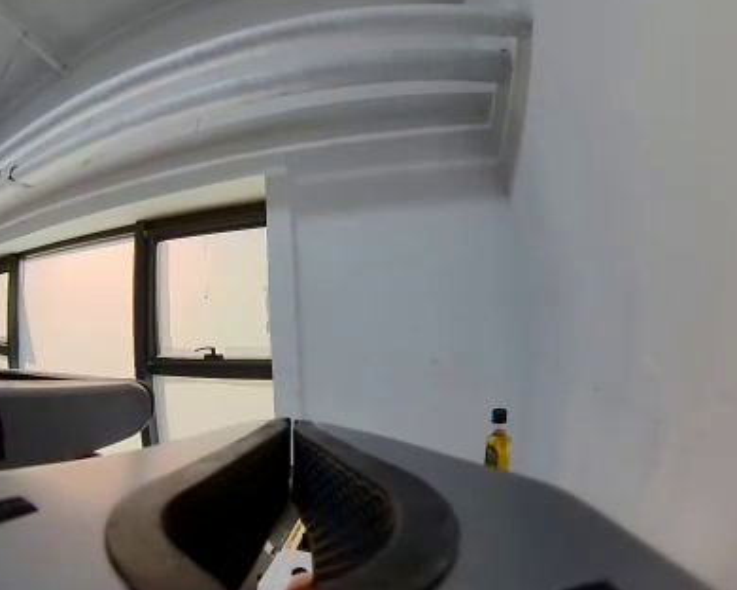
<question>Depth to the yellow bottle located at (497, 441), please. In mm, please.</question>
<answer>About 623 millimeters.</answer>
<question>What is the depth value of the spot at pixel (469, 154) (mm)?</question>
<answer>That's 1210 millimeters.</answer>
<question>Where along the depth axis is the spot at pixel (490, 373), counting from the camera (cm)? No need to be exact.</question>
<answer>I'd estimate 114 centimeters.</answer>
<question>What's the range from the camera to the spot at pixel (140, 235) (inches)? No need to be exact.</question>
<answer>About 54 inches from the camera.</answer>
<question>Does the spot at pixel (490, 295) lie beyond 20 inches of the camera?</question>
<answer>Yes.</answer>
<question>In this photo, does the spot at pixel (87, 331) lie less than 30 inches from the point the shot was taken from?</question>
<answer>No.</answer>
